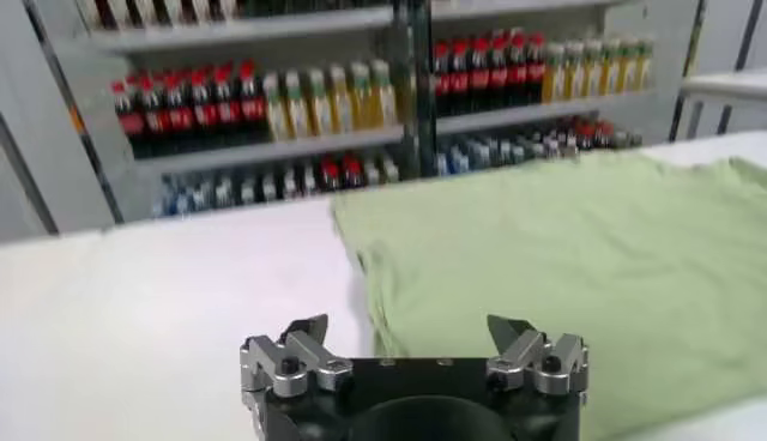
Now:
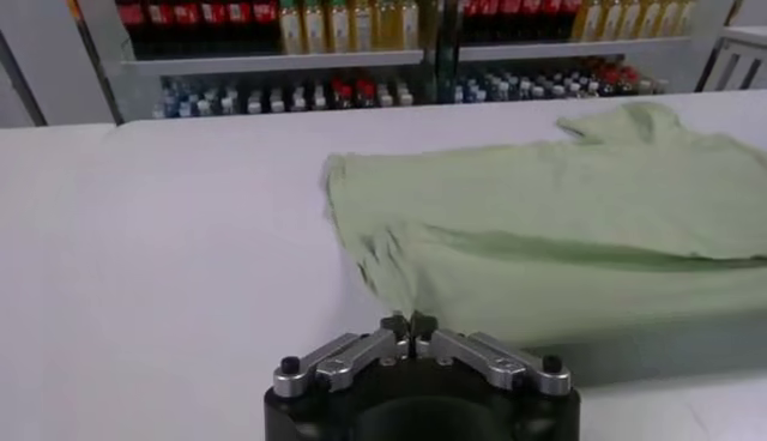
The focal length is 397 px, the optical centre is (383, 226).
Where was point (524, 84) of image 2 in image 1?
[504, 146]
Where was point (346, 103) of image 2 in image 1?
[335, 182]
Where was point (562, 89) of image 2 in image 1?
[542, 147]
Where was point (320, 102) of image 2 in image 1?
[310, 183]
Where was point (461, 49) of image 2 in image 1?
[438, 122]
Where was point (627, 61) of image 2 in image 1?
[601, 116]
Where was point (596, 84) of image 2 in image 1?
[573, 140]
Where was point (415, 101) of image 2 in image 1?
[400, 172]
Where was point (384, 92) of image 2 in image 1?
[370, 166]
